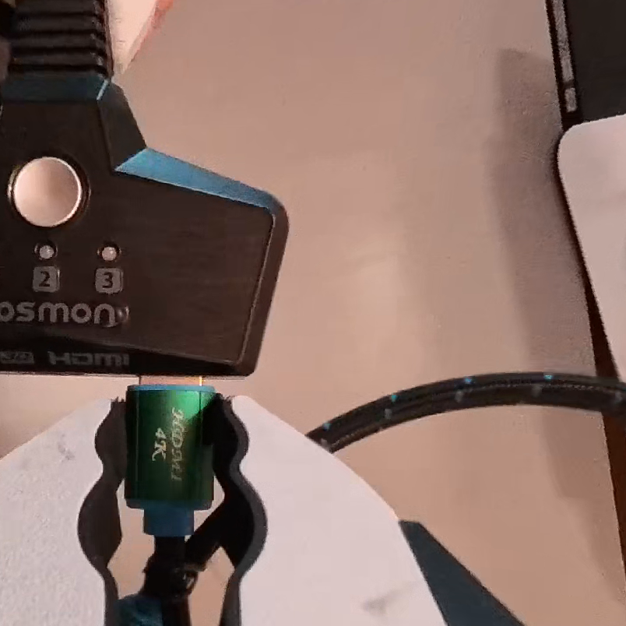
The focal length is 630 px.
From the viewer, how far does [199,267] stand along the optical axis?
0.134 metres

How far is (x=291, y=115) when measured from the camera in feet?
1.251

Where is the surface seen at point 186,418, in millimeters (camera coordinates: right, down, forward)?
(-27, 22, 128)

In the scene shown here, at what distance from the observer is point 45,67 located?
0.137m

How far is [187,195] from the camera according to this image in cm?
13.5

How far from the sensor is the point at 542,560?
0.408 m

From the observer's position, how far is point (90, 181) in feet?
0.429

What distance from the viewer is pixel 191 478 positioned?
0.415 feet

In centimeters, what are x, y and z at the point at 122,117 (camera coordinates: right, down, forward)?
(-4.1, -4.0, 13.6)

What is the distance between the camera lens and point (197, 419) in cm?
12.9

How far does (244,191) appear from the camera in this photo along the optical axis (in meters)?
0.139
